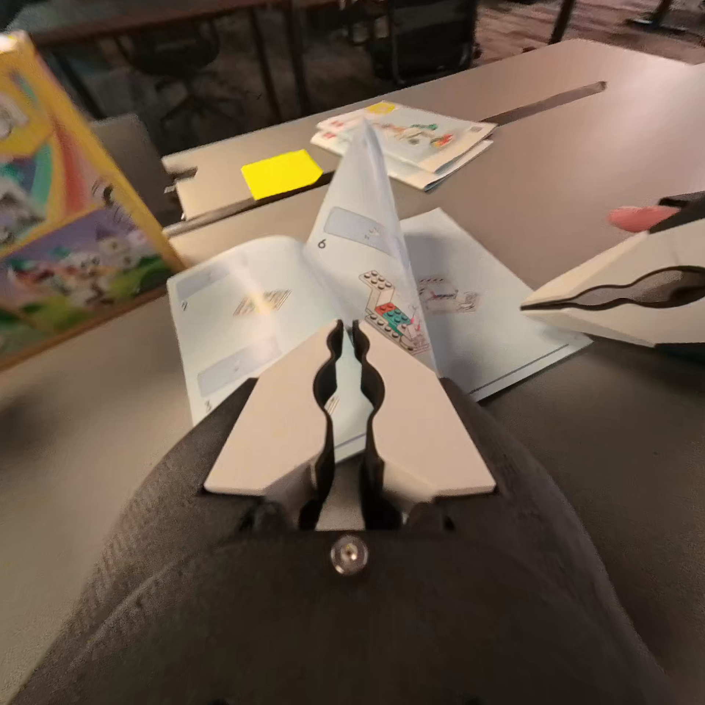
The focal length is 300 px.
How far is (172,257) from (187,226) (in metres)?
0.090

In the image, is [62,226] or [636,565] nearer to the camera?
[636,565]

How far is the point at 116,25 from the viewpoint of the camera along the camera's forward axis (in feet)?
4.340

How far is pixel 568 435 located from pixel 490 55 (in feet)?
13.365

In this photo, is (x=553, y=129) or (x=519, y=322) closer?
(x=519, y=322)

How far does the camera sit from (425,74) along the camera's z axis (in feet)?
5.454

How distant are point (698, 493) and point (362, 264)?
0.200m

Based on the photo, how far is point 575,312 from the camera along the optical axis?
0.168 m

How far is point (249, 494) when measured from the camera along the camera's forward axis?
63 mm

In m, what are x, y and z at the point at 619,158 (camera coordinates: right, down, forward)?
(0.272, -0.198, 0.301)

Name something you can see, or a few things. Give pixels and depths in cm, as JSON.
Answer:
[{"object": "grey table", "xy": [572, 477], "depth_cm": 15.1}, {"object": "open instruction booklet", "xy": [236, 305], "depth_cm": 21.3}]

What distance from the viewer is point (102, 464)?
0.563 ft

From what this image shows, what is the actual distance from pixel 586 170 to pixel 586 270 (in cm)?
21.4

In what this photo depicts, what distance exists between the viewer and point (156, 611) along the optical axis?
44 mm

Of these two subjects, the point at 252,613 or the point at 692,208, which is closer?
the point at 252,613

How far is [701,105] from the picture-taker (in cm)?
34.7

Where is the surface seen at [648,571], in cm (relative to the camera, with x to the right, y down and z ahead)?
(13.0, 9.6, 13.0)

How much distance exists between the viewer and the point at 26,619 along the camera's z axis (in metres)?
0.135
